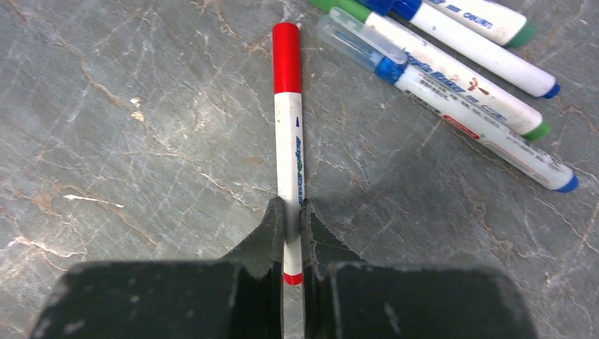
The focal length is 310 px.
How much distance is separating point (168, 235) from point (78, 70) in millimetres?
96

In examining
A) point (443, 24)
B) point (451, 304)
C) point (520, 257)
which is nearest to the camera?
point (451, 304)

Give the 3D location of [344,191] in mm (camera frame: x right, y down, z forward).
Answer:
(23, 10, 151)

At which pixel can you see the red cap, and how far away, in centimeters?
[286,57], 13.5 centimeters

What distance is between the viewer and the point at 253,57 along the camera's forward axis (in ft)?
0.48

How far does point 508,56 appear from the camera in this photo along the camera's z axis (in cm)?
12.8

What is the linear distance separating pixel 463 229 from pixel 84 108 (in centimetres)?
20.1

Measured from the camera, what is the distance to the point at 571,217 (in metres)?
0.14

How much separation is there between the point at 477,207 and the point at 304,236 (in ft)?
0.33

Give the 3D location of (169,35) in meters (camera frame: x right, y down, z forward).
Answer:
(-0.063, -0.066, 0.148)

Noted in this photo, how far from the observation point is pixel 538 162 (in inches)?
5.14

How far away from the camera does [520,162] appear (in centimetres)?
13.2

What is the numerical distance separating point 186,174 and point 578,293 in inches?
7.99

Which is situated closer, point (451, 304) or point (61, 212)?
point (451, 304)

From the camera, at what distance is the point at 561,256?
147 mm

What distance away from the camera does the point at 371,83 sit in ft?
0.47

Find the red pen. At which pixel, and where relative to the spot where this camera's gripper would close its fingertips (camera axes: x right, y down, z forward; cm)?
[288, 141], offset (-0.3, -3.0, -0.9)

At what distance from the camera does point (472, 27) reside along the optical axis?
130 millimetres

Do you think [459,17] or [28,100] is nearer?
[459,17]
